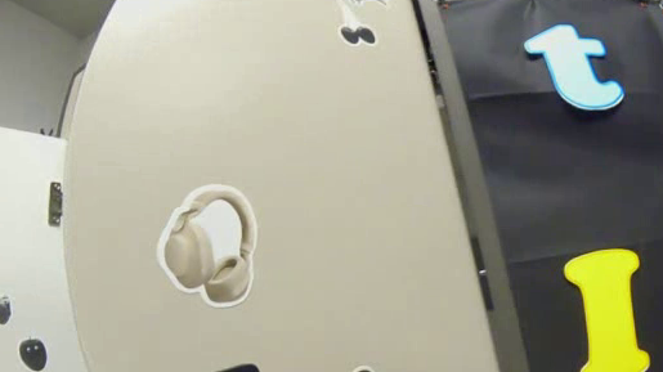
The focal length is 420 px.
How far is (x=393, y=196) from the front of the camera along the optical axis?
244 millimetres

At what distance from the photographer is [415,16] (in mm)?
349

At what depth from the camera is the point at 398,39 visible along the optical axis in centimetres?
31.3

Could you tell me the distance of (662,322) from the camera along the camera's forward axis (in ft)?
1.874

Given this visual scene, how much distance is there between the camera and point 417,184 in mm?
261

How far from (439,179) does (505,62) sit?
2.344 ft

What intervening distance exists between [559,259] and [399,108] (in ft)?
1.912

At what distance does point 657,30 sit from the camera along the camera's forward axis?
2.542 ft

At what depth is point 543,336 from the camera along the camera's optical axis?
627mm

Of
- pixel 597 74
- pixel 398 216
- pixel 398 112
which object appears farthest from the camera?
pixel 597 74

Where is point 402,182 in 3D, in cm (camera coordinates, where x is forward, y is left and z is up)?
(25.4, -4.4, 0.3)

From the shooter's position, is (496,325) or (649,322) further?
(649,322)

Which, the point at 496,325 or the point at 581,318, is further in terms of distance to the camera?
the point at 581,318

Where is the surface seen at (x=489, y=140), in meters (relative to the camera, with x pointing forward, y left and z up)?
(0.786, -0.309, 0.113)

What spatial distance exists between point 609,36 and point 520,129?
424 millimetres

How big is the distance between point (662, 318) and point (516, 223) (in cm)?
38.5

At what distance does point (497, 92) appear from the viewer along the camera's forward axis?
822 millimetres

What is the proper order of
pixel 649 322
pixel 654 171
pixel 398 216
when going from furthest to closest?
pixel 654 171 → pixel 649 322 → pixel 398 216

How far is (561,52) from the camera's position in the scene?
0.814 meters

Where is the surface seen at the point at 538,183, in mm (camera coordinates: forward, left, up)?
(730, -397, 19)

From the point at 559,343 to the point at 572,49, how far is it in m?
0.761

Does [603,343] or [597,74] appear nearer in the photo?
[603,343]

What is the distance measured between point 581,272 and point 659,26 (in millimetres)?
820
